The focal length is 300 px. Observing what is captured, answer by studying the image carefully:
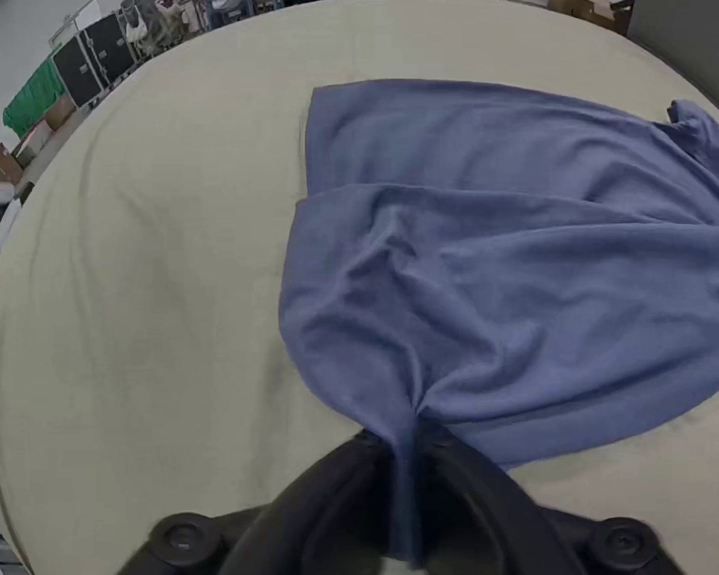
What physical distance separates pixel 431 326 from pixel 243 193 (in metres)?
0.175

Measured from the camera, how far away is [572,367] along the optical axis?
0.127m

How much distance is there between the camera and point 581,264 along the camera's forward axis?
142 mm

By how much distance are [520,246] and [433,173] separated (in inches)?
2.63

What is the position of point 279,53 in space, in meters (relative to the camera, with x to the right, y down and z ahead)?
(-0.151, -0.391, 0.396)

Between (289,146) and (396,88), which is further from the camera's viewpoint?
(289,146)

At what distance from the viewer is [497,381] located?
0.131m

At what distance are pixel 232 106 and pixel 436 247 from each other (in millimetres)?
322

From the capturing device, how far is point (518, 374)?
0.132 m

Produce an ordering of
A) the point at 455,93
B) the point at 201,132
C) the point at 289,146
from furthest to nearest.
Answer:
the point at 201,132, the point at 289,146, the point at 455,93

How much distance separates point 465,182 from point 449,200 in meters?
0.020

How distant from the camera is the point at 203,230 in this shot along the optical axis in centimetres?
20.8

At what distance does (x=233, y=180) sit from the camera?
9.02 inches

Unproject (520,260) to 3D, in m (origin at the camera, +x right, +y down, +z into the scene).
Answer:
(0.088, -0.016, 0.148)

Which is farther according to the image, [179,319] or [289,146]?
[289,146]

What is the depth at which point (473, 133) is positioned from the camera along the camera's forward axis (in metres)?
0.174

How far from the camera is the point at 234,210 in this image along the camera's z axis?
0.212 metres

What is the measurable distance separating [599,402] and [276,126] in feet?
1.113

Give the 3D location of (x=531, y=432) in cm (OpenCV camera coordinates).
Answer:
(8.4, 7.4, 12.0)

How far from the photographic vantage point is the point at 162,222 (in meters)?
0.222

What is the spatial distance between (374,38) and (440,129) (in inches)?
14.59

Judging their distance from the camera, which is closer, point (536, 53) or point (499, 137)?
point (499, 137)

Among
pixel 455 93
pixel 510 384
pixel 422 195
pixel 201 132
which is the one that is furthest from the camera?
pixel 201 132
